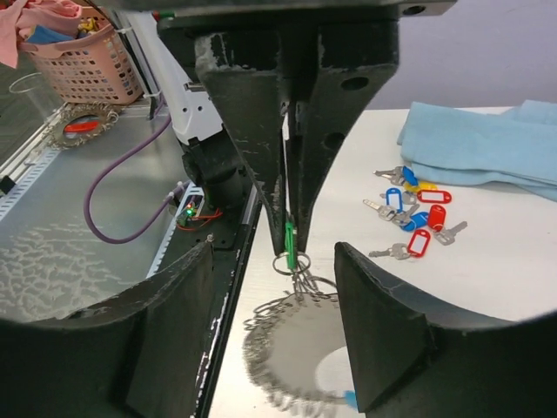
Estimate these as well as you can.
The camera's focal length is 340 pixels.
What's the range from the camera to the surface at (533,250)?
(A) 428 millimetres (B) 272 millimetres
A

What's the range from the camera to the surface at (343,84)?
(A) 47 millimetres (B) 90 millimetres
B

Compute the depth of the surface at (164,192) in camera coordinates.
(A) 599 millimetres (B) 278 millimetres
A

Say which is more distant from the camera: the surface at (466,286) or the surface at (115,139).
(A) the surface at (466,286) (B) the surface at (115,139)
B

